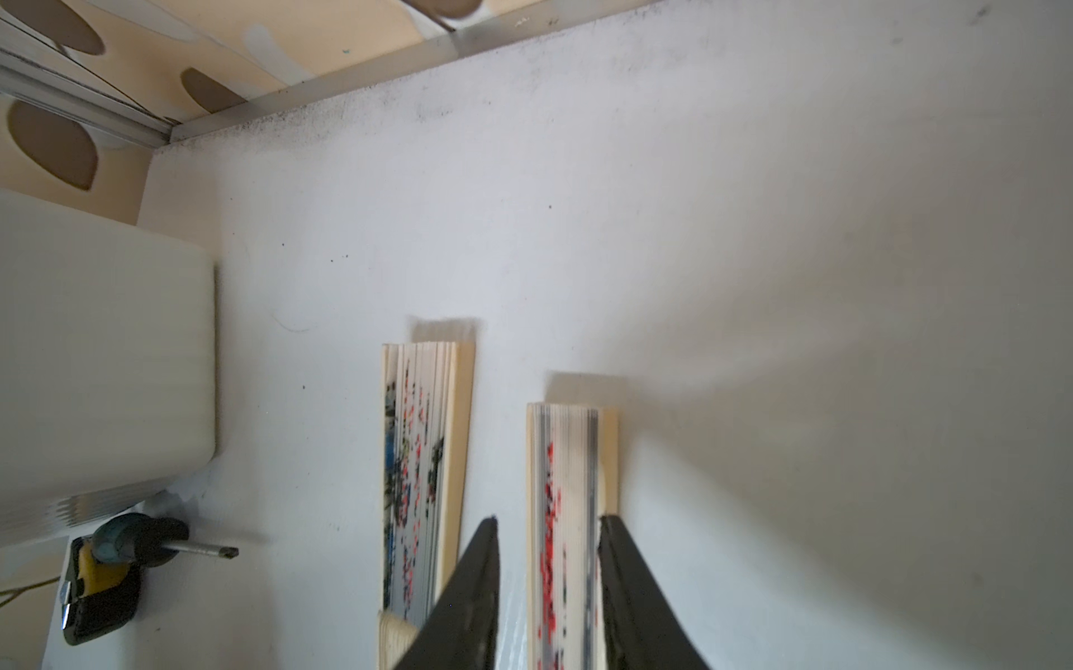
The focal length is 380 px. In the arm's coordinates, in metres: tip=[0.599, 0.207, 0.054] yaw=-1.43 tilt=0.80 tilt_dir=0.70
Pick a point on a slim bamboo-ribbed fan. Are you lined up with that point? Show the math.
Slim bamboo-ribbed fan: pixel (571, 493)
Going straight down, the gripper lands at: (591, 514)
Gap right in the picture ~ -0.006 m
Gap up in the picture ~ 0.005 m
Picture right, in the arm's axes = (cos(yaw), sin(yaw)) = (cos(-1.43), sin(-1.43)) = (0.140, -0.990)
Picture up, in the arm's axes = (-sin(yaw), cos(yaw)) = (0.990, 0.140)
Move = gap right * picture right + gap up * picture up = -0.006 * (0.140, -0.990) + 0.005 * (0.990, 0.140) = (0.004, 0.007) m
Target = tip + move = (0.599, 0.207) + (0.004, 0.007) = (0.603, 0.214) m
Distance to move = sqrt(0.004**2 + 0.007**2) = 0.008 m
Lined up (within 0.02 m)? 0.008 < 0.02, so yes
